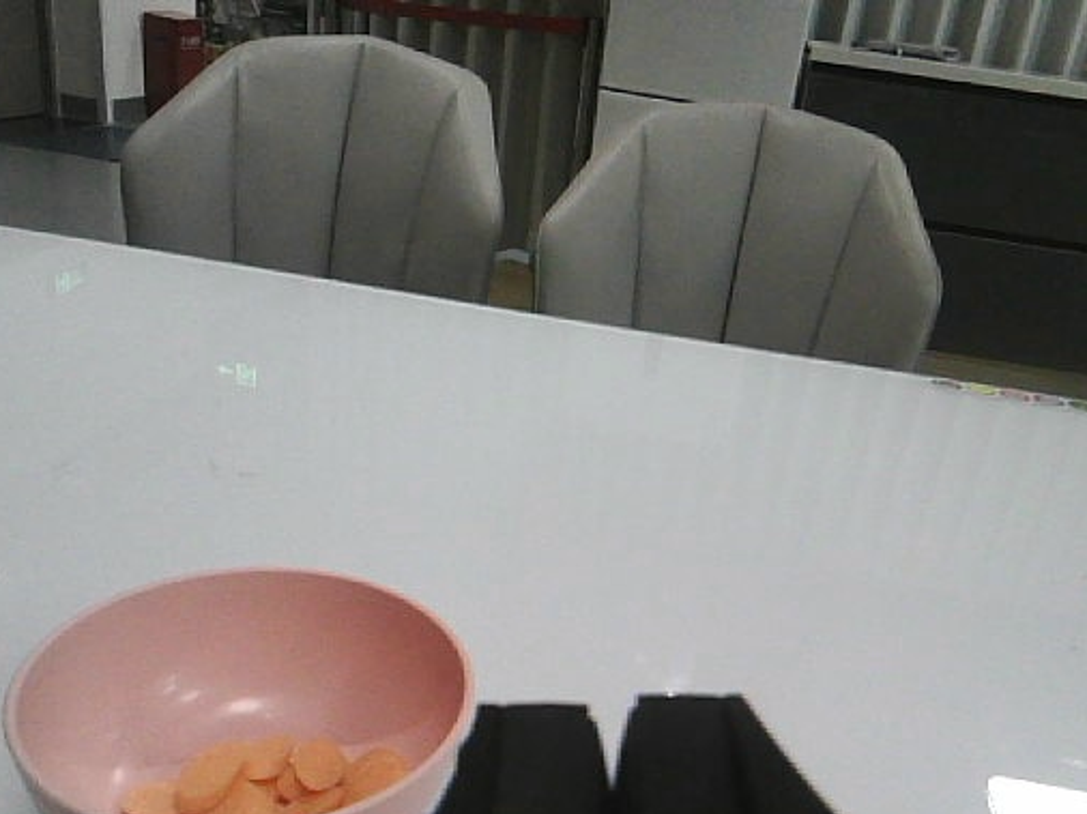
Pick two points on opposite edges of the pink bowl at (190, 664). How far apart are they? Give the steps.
Actual size ~ 12.7 cm
Edges: (30, 790), (472, 680)
Size in pixels = sqrt((472 - 30)**2 + (790 - 680)**2) = 455 px
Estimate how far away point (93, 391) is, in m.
0.652
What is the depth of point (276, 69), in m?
1.331
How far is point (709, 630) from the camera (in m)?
0.495
